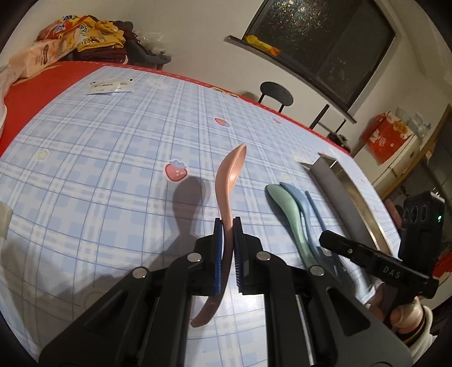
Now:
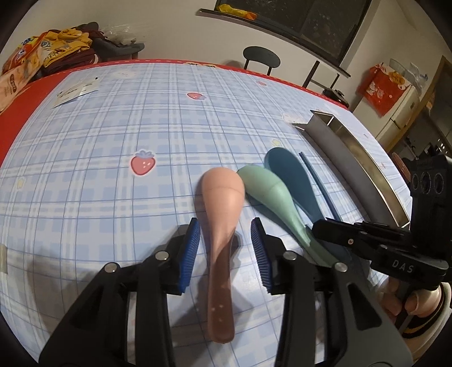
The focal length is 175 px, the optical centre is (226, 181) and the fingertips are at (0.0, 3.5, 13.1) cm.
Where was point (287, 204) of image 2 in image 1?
[296, 216]
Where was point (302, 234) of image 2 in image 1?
[303, 246]
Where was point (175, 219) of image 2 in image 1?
[203, 225]
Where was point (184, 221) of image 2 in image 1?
[210, 228]
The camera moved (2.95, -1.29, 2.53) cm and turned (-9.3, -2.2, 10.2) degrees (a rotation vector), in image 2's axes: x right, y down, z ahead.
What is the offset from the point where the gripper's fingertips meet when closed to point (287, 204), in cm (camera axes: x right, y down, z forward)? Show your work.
Match in image 1: (296, 216)
Lens distortion: too large to triangulate
Depth by eye: about 14.7 cm
Right of the camera: about 5.5 cm
Down from the camera: about 2.0 cm
Offset = (right, down, depth) - fingertips = (5.5, 2.0, 14.7) - (0.0, 3.5, 13.1) = (5.5, -1.5, 1.6) cm
Between the fingers? no
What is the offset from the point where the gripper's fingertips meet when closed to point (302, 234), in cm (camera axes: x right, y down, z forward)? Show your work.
Match in image 1: (303, 246)
Lens distortion: too large to triangulate
Depth by eye: about 14.4 cm
Right of the camera: about 7.0 cm
Down from the camera: about 4.9 cm
Offset = (right, down, depth) - fingertips = (7.0, 4.9, 14.4) - (0.0, 3.5, 13.1) = (7.0, 1.4, 1.3) cm
Between the fingers? no
